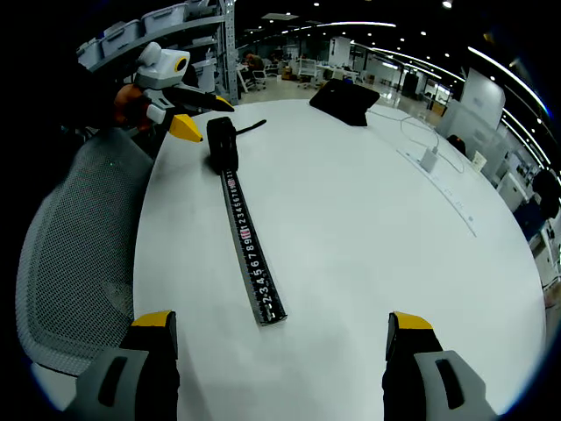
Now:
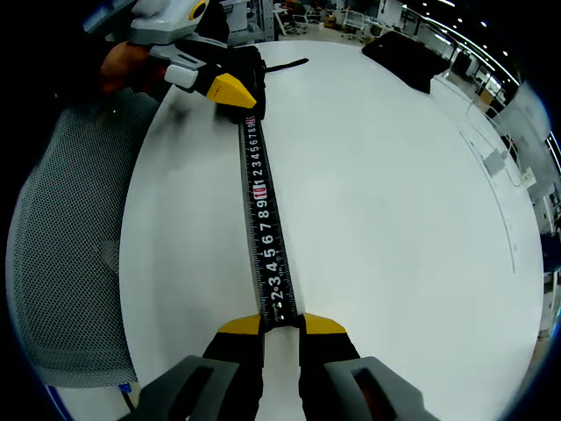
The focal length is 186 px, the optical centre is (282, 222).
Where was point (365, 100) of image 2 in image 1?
[312, 145]
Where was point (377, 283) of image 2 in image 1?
[335, 261]
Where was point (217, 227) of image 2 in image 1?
[216, 241]
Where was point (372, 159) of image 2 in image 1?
[318, 185]
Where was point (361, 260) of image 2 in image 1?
[319, 248]
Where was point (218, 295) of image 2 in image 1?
[220, 285]
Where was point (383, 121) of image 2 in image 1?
[326, 158]
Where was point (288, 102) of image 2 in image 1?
[255, 157]
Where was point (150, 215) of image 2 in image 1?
[161, 240]
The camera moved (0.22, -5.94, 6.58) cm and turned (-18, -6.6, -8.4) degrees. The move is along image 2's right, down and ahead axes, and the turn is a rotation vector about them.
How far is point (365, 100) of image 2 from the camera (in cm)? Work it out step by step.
Match in image 1: (312, 145)
Lens distortion: too large to triangulate
Depth by eye ≈ 21.4 cm
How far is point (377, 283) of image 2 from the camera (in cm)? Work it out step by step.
Match in image 1: (335, 261)
Lens distortion: too large to triangulate
Depth by eye ≈ 13.3 cm
